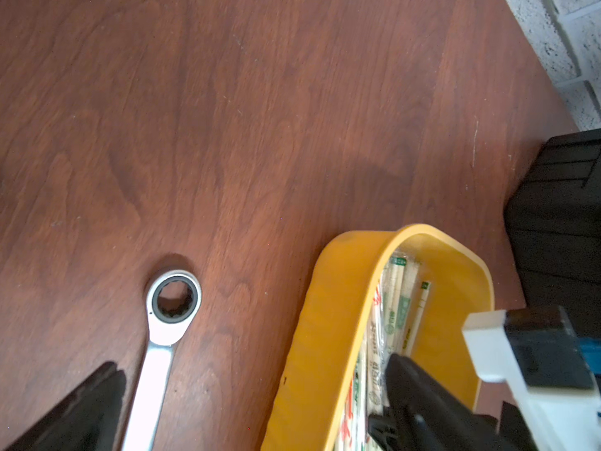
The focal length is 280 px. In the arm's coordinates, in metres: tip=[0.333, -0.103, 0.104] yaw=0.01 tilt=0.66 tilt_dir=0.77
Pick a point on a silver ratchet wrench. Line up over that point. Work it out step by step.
Silver ratchet wrench: at (169, 323)
Spot straight below the gripper: (194, 293)
Offset right in the picture ≈ -0.014 m
Offset up in the picture ≈ -0.014 m
Picture right, in the arm's axes = (cos(yaw), sin(yaw)) = (cos(0.01), sin(0.01)) = (1.000, 0.010)
Picture up, in the arm's axes = (-sin(yaw), cos(yaw)) = (-0.010, 1.000)
Move = offset right × picture right + offset up × picture up = -0.014 × (1.000, 0.010) + (-0.014) × (-0.010, 1.000) = (-0.014, -0.014) m
New position = tip + move = (0.333, -0.103) + (-0.014, -0.014) = (0.319, -0.117) m
Distance to move = √((-0.014)² + (-0.014)²) = 0.01980 m
Lined up before the move (within 0.02 m)? 0.01980 < 0.02, so yes
